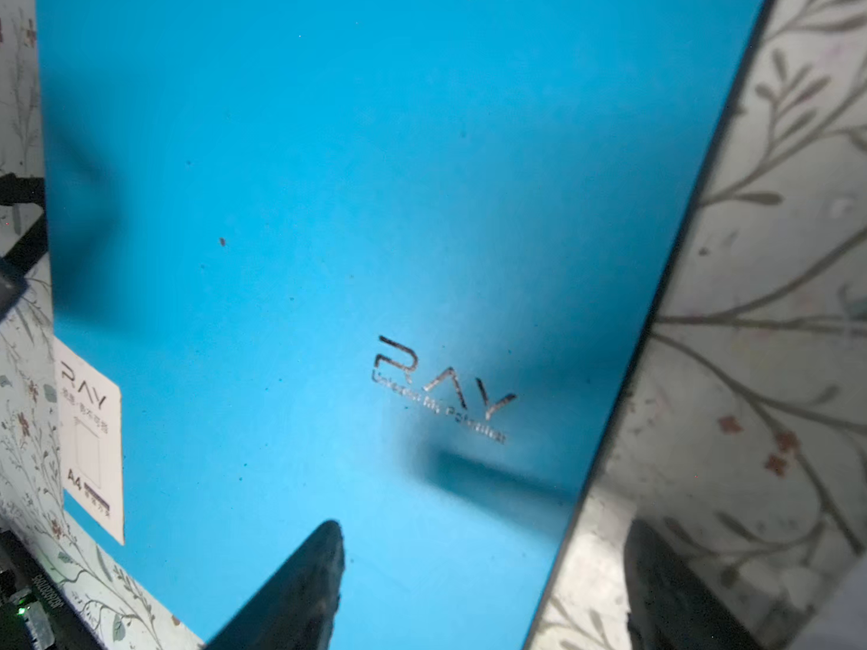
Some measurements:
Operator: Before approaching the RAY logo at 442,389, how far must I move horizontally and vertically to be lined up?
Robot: 10 millimetres left; 25 millimetres up
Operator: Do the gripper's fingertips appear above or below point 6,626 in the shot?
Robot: above
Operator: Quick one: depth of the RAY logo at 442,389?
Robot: around 105 millimetres
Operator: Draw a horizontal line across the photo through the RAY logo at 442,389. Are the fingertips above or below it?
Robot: below
